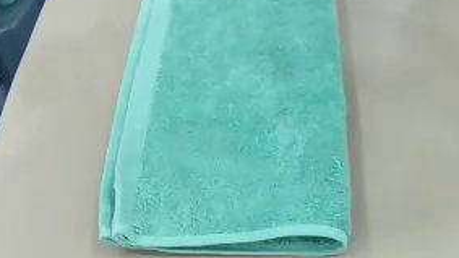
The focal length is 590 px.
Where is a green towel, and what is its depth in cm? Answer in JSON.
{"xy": [227, 151], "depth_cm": 41.7}
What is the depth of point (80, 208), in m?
0.397
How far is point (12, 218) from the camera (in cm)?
38.9
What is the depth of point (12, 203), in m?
0.397
